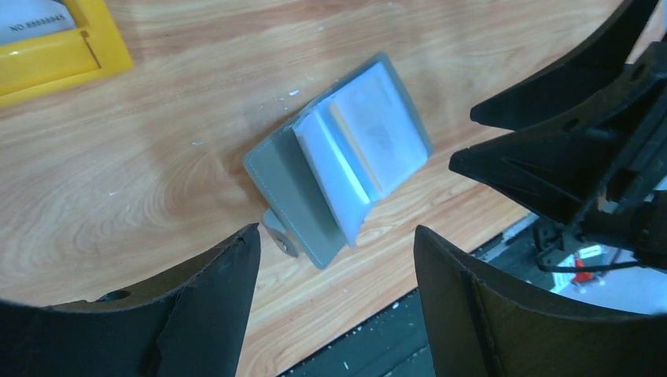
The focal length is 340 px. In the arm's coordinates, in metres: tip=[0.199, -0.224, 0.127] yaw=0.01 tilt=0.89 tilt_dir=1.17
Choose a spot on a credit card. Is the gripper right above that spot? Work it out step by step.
Credit card: at (33, 19)
Spot straight below the gripper: (277, 204)
Gap right in the image ≈ -0.128 m
Gap up in the image ≈ 0.104 m
Image right, in the arm's axes = (cos(yaw), sin(yaw)) = (cos(0.01), sin(0.01)) = (1.000, 0.010)
Image up, in the arm's axes = (-sin(yaw), cos(yaw)) = (-0.010, 1.000)
Move = gap right × image right + gap up × image up = -0.128 × (1.000, 0.010) + 0.104 × (-0.010, 1.000) = (-0.129, 0.103) m
Goal = tip + move = (0.199, -0.224) + (-0.129, 0.103) = (0.070, -0.121) m
Length of the move = √((-0.129)² + 0.103²) = 0.165 m
Lined up (within 0.02 m)? 0.165 ≥ 0.02, so no
